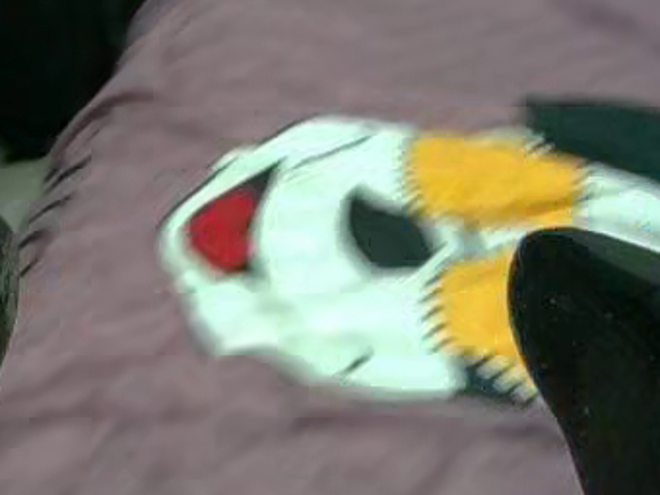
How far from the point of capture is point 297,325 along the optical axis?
24.7cm

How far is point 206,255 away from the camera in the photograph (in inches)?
10.88

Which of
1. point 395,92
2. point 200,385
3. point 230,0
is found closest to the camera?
point 200,385

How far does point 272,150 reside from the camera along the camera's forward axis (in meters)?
0.33

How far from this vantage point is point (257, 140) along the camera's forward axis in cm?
33.7

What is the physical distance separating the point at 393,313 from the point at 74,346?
0.10m

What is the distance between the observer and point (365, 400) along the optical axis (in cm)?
21.0

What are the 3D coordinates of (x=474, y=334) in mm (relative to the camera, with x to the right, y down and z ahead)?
(43, 26, 249)

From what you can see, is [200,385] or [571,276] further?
[200,385]

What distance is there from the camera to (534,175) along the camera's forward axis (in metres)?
0.33

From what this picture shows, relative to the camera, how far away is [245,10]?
447 millimetres

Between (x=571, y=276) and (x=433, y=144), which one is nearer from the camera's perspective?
(x=571, y=276)

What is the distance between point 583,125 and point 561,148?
0.03 metres

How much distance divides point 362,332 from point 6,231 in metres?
0.16

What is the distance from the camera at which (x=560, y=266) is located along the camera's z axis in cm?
9.6

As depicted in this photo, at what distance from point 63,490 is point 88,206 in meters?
0.15

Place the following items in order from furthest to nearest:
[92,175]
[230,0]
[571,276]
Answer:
[230,0] > [92,175] > [571,276]

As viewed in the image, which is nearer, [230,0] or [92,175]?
[92,175]

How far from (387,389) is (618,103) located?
242 millimetres

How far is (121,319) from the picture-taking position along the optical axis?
0.24 metres

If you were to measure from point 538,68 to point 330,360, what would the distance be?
0.832 ft

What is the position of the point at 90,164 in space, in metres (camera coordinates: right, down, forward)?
(-0.104, -0.036, 0.333)

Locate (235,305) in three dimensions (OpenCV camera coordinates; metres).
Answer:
(-0.030, 0.019, 0.253)
